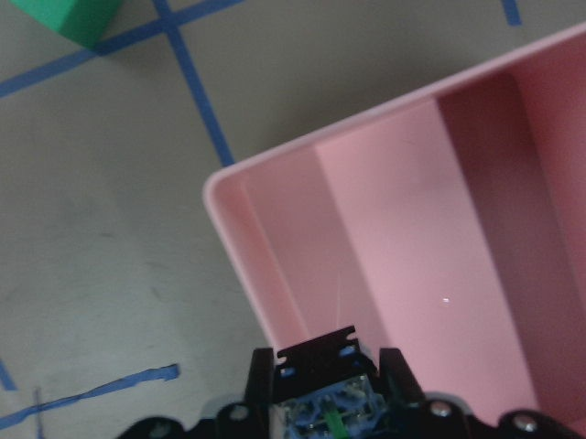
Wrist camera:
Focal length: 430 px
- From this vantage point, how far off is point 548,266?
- I'd estimate 13.3 inches.
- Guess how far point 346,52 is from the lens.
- The depth is 12.0 inches.
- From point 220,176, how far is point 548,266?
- roughly 10.7 inches
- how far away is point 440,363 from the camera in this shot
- It's 13.7 inches away.
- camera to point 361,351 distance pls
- It's about 6.0 inches away.
